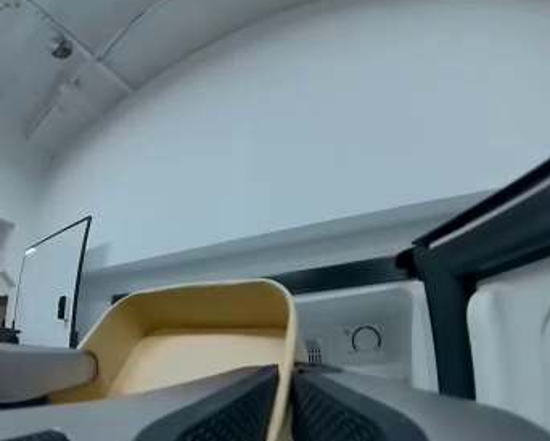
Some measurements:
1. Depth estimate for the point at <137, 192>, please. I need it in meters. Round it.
It's roughly 1.20 m from the lens.
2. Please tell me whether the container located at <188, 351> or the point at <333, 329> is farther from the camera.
Farther: the point at <333, 329>
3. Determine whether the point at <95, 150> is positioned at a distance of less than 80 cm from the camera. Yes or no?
No.
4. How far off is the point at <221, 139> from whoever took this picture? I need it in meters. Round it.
It's 1.06 m away.
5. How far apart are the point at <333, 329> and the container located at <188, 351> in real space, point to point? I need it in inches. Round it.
I'd say 11 in.
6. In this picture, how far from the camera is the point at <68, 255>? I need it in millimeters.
Roughly 1069 mm.
